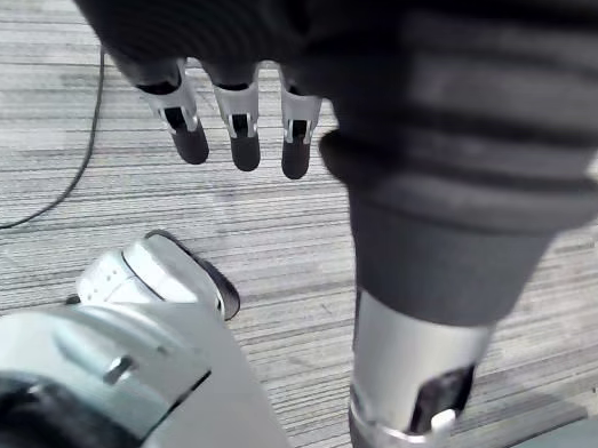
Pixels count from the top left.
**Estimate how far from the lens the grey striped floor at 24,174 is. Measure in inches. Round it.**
19 inches.

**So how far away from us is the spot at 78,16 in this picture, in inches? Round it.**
21 inches.

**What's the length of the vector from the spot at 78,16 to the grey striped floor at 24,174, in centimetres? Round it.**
26 centimetres.

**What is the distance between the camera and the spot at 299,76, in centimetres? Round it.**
7 centimetres.

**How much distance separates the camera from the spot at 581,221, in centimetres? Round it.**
6 centimetres.

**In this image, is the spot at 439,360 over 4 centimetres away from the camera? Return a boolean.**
True

